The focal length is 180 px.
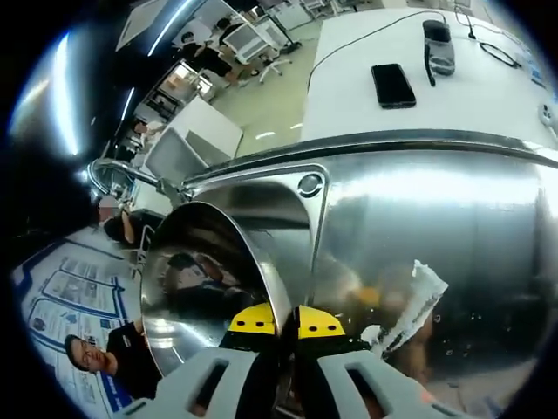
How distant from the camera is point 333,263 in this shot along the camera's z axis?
0.187 m

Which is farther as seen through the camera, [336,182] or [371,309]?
[336,182]

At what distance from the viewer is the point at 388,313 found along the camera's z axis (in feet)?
0.456

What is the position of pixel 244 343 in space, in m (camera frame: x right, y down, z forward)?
(-0.019, 0.054, 0.062)

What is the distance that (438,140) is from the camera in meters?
0.153

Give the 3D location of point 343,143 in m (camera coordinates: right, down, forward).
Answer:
(0.074, -0.095, 0.227)

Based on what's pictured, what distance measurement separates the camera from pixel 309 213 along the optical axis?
222mm

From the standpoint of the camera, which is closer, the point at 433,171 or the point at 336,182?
the point at 433,171

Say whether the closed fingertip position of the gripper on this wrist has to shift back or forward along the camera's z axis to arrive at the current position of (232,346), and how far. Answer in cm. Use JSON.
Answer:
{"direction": "back", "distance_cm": 6.9}

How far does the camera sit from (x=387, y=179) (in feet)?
0.596

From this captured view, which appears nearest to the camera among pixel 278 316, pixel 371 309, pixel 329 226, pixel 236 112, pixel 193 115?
pixel 278 316

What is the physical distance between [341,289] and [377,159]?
0.501 feet

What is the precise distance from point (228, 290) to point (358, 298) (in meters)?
0.129

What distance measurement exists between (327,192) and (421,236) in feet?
0.396

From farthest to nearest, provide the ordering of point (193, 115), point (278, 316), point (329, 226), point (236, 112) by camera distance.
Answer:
1. point (236, 112)
2. point (193, 115)
3. point (329, 226)
4. point (278, 316)

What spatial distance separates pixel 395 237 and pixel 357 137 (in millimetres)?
139

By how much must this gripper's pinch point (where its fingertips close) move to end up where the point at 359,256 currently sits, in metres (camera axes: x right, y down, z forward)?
(0.061, -0.013, 0.047)

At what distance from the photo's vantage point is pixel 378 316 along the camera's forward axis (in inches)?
5.61

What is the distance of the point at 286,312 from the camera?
88mm

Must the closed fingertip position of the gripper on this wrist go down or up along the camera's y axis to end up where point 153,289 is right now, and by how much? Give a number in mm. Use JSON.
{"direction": "down", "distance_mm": 31}

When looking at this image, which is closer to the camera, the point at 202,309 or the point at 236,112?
the point at 202,309

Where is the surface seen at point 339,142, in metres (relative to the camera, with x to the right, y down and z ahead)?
(0.069, -0.097, 0.231)

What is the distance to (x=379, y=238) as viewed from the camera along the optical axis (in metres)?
0.169

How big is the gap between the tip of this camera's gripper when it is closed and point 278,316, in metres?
0.051

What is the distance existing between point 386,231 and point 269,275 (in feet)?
0.439

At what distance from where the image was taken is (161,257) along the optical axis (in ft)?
0.543

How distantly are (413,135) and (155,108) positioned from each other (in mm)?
5096
